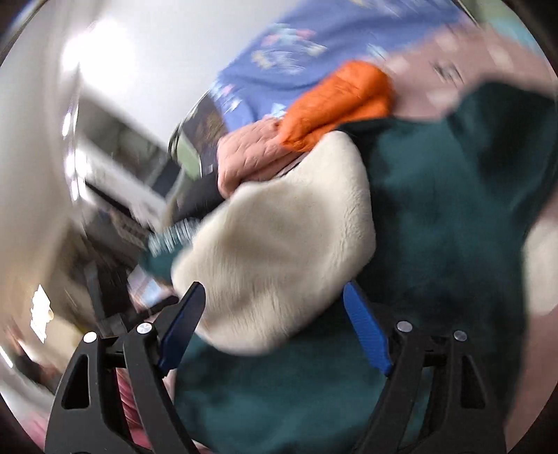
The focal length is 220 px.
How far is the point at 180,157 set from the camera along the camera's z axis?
1.591m

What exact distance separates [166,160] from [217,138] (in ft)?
6.455

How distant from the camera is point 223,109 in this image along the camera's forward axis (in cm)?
114.4

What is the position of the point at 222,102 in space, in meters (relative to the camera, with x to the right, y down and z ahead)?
(-0.331, -0.770, 1.128)

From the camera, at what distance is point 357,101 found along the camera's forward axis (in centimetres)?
30.7

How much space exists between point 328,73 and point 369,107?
0.688 m

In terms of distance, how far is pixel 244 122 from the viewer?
1.090 metres

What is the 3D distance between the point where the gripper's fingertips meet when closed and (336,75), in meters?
0.395

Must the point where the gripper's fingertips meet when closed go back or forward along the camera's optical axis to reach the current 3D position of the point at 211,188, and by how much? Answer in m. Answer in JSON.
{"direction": "forward", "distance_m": 0.453}

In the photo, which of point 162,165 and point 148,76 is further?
point 162,165

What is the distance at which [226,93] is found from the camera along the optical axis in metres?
1.084

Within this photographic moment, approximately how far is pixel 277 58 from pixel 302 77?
0.596 feet

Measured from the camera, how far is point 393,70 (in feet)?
1.417

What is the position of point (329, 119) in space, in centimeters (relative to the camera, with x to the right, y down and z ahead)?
(9.3, -19.2, 33.8)

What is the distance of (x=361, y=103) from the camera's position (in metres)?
0.310

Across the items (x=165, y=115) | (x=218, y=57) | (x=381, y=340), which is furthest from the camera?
(x=165, y=115)

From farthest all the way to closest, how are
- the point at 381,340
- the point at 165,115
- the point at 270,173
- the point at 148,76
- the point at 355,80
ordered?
the point at 165,115 > the point at 148,76 > the point at 270,173 > the point at 355,80 > the point at 381,340

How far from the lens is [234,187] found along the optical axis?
50.3 cm

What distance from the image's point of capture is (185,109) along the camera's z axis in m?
1.406

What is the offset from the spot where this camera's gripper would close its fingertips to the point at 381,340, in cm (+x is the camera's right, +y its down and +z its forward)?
(3.8, 0.6, -6.3)

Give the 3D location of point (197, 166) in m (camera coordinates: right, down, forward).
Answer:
(-0.613, -0.482, 1.541)

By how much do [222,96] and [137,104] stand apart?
1.105 meters

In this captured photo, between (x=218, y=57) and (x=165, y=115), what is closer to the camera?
(x=218, y=57)

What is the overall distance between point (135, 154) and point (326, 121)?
3168 mm

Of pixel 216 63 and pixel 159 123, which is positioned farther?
pixel 159 123

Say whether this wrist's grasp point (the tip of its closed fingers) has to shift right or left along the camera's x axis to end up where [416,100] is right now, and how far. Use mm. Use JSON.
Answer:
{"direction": "right", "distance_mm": 272}

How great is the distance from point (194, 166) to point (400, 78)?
152.8cm
